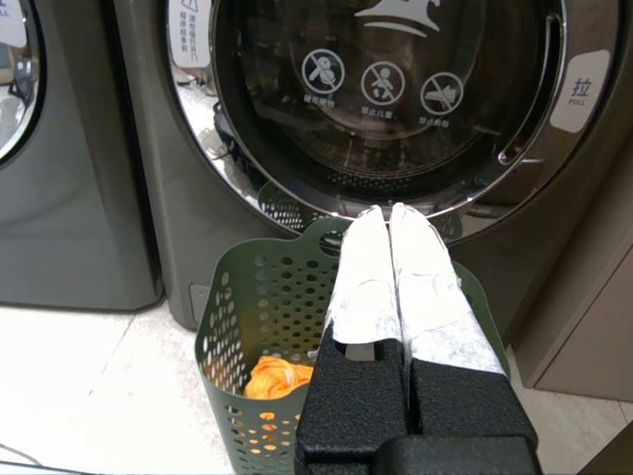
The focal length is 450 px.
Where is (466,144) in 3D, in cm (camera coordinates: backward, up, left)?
(-57.1, 12.2, -19.7)

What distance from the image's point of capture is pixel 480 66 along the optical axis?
51.3 centimetres

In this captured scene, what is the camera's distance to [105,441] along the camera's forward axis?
0.726m

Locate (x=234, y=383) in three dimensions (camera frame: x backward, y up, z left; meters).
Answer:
(-0.736, -0.237, 0.133)

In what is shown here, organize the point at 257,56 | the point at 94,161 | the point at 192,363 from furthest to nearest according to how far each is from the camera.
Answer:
1. the point at 192,363
2. the point at 94,161
3. the point at 257,56

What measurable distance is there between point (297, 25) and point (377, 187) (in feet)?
0.757

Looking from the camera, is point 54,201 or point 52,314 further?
point 52,314

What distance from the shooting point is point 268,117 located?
579 mm

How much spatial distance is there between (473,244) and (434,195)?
0.363ft

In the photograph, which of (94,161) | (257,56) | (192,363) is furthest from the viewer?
(192,363)

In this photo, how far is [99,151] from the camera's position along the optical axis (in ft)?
2.257

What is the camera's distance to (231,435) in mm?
554

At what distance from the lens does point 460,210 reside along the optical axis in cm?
60.6

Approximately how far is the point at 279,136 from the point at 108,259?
16.79 inches

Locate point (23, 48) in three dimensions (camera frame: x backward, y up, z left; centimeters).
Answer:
(-58.6, 23.8, 36.7)

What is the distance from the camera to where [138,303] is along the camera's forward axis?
0.901 m

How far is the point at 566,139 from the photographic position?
21.13 inches

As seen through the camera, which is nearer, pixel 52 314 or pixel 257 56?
pixel 257 56

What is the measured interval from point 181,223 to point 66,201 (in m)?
0.190

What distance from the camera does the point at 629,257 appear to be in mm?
624

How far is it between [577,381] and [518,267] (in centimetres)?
30.9

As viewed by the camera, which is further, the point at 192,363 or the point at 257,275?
the point at 192,363

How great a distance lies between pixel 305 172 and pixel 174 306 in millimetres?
412
